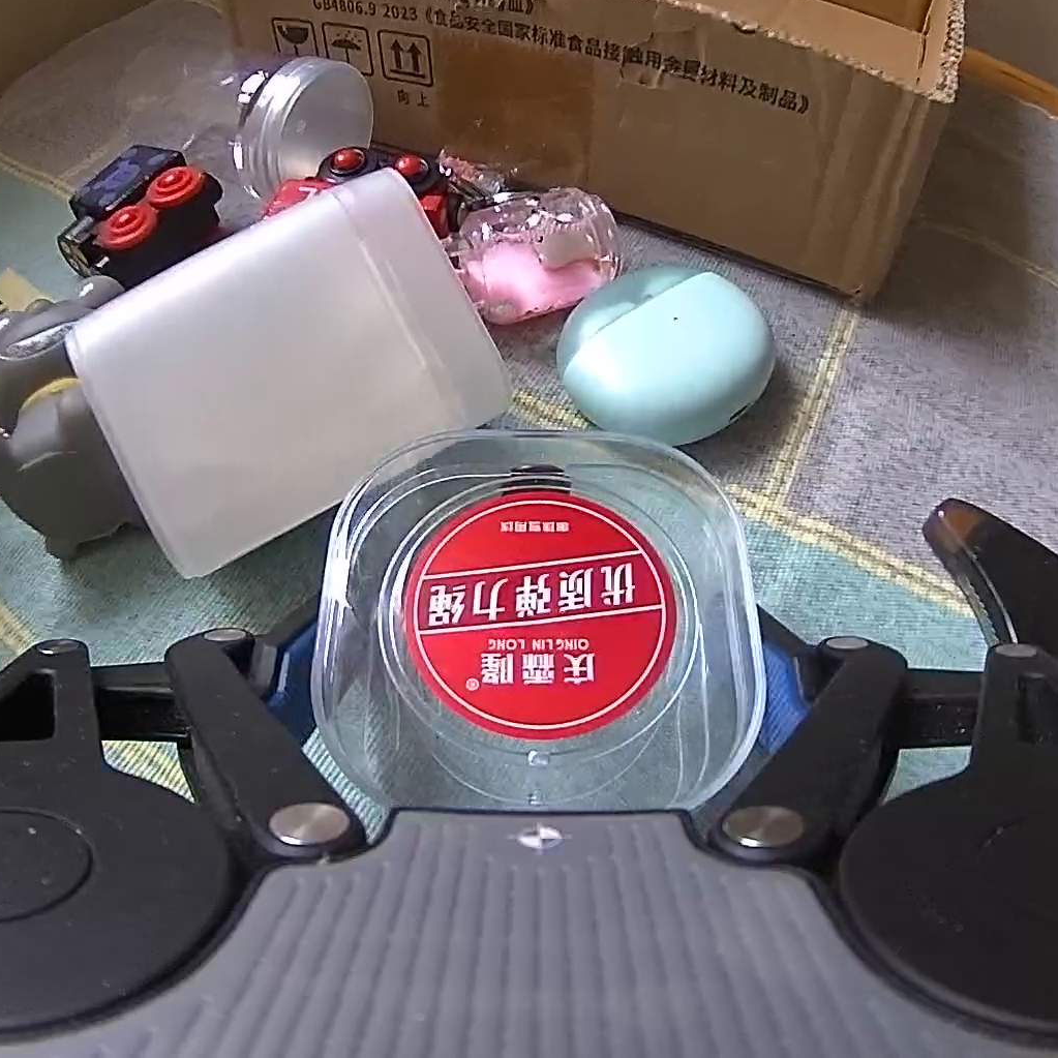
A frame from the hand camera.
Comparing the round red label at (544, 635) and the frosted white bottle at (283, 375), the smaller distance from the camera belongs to the round red label.
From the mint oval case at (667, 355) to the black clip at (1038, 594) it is 111 millimeters.
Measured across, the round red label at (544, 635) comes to 39 millimeters.
